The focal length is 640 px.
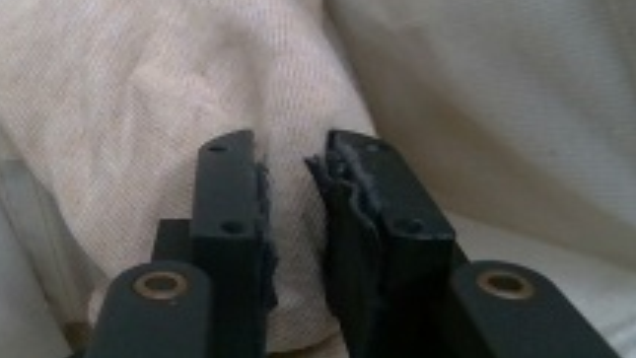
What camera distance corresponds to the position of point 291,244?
101 millimetres

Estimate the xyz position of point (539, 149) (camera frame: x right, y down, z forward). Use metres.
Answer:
(0.034, -0.005, 0.107)

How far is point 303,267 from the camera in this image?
10.1 cm

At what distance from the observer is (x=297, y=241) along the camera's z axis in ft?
0.333

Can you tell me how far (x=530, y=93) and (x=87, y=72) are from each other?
7.6 centimetres

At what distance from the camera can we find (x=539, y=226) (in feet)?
0.326

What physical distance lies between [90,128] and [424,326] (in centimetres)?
6.8

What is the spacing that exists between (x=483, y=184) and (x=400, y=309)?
3.4 centimetres

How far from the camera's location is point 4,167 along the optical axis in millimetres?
139

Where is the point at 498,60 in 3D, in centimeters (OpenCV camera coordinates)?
(2.8, -1.9, 10.7)

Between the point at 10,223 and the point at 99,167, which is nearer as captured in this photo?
the point at 99,167

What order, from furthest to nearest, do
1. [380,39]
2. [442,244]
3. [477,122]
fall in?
[380,39]
[477,122]
[442,244]

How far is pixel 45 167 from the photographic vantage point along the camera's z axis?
118mm

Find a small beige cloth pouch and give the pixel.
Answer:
(164, 75)

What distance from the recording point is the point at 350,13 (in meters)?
0.139

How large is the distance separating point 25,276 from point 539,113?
107 millimetres

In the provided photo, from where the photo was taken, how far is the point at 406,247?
8.0cm
